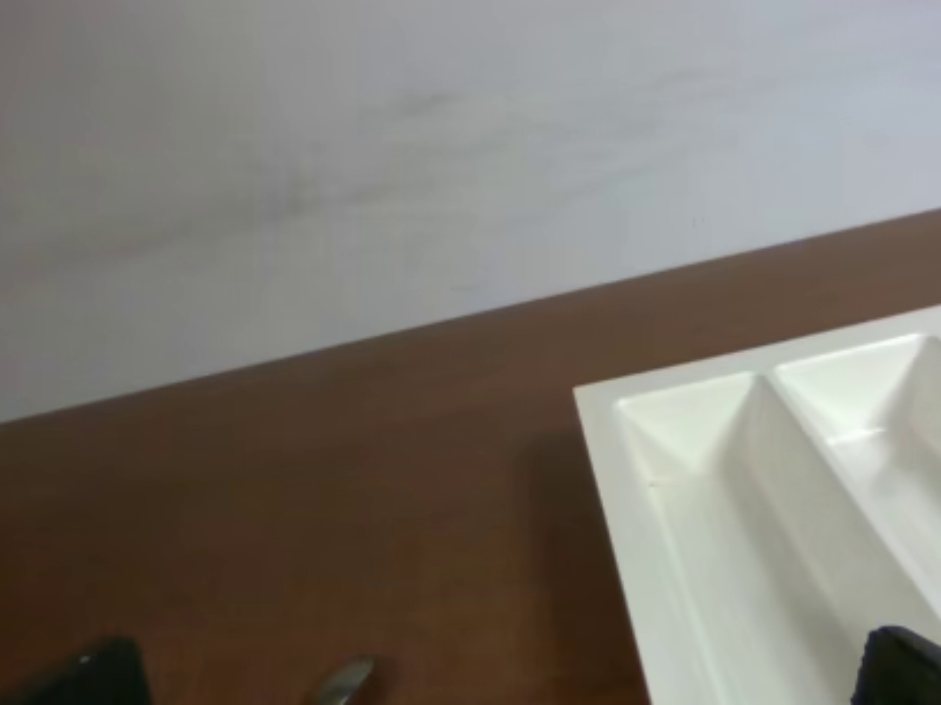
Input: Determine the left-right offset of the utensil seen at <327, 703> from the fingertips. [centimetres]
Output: left 7.4
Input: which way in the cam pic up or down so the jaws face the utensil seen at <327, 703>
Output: down
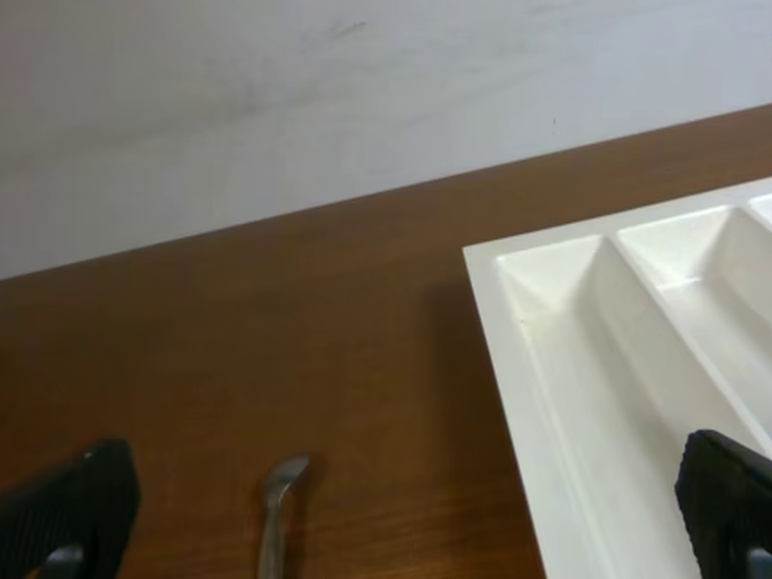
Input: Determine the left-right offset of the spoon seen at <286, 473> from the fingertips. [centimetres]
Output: left 6.9
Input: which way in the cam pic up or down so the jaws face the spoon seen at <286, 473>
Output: down
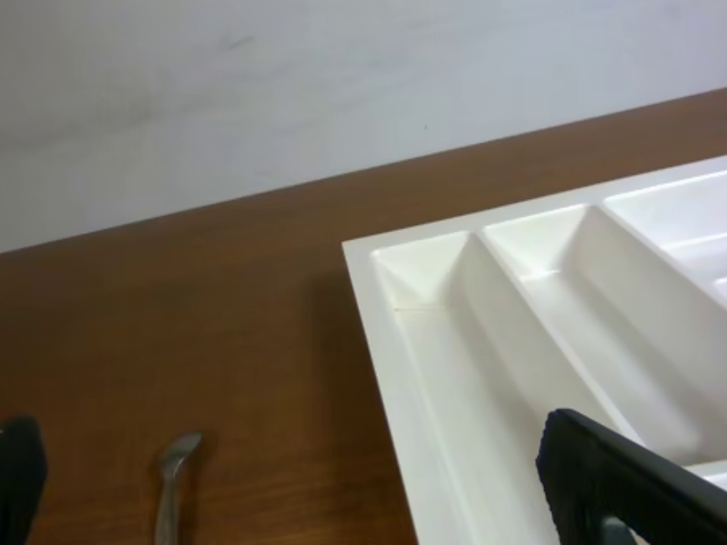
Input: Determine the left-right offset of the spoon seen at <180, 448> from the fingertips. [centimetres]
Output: left 6.9
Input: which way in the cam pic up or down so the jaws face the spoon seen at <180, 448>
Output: down
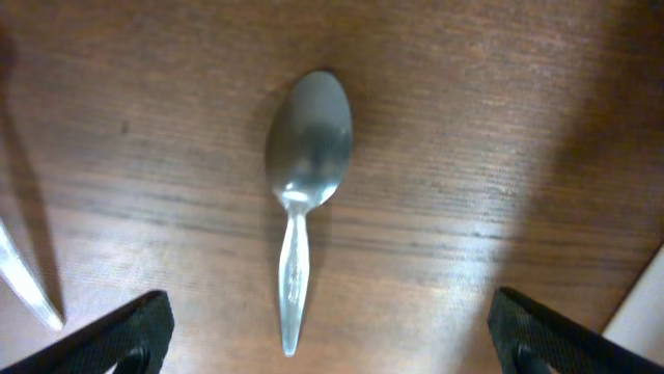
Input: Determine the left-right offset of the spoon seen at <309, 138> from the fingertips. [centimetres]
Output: left 0.7
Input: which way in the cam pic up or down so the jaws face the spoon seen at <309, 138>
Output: up
